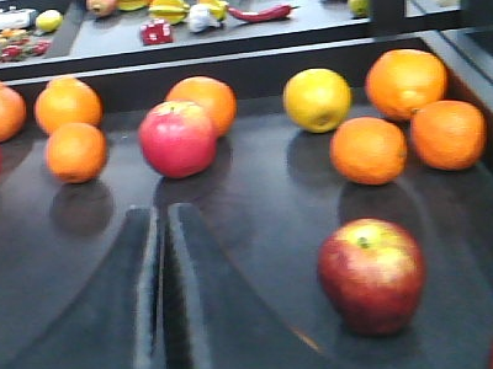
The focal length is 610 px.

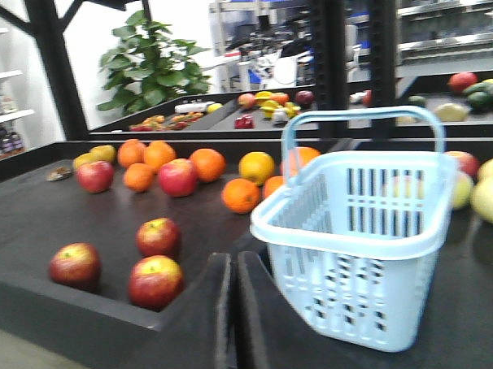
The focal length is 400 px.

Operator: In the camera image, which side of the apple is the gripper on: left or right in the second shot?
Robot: right
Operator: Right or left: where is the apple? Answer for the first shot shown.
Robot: right
